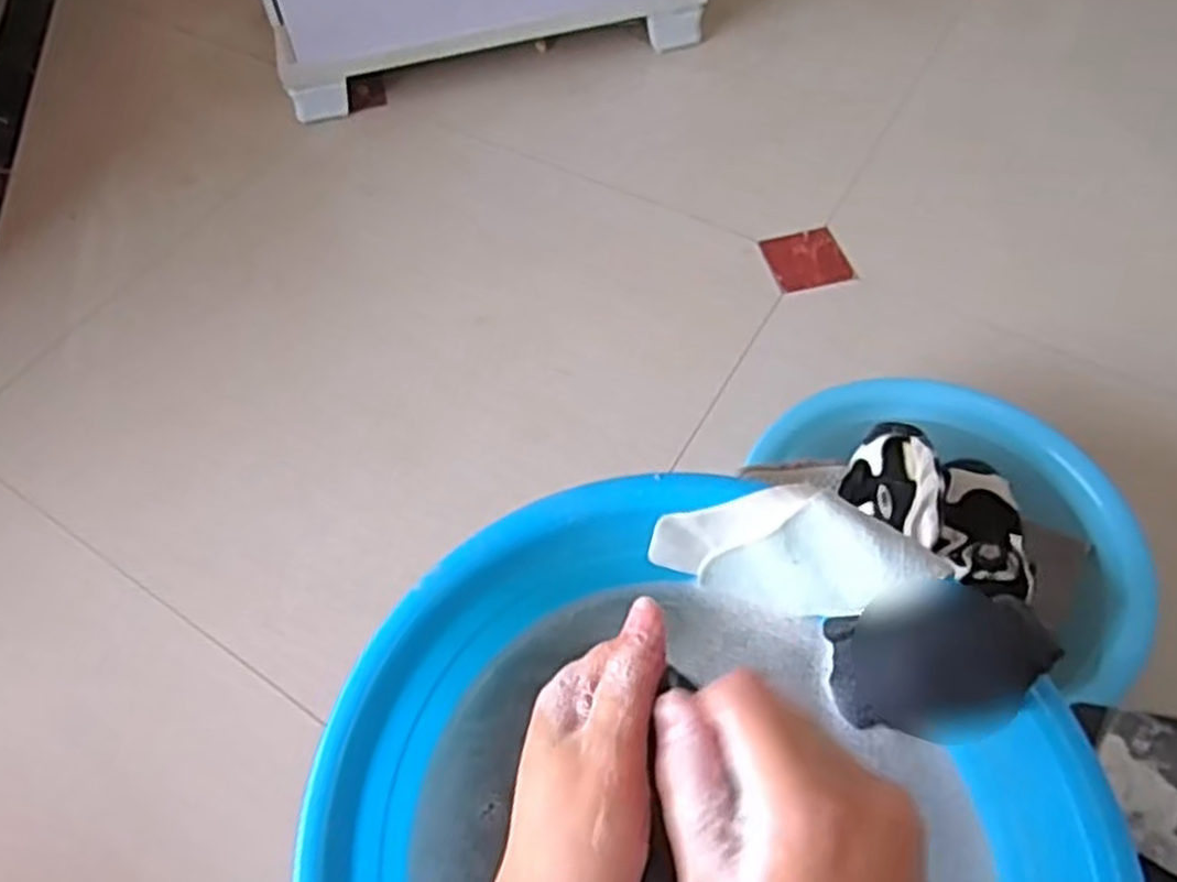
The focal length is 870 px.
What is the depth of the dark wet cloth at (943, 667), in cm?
45.4
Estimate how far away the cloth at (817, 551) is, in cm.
49.3
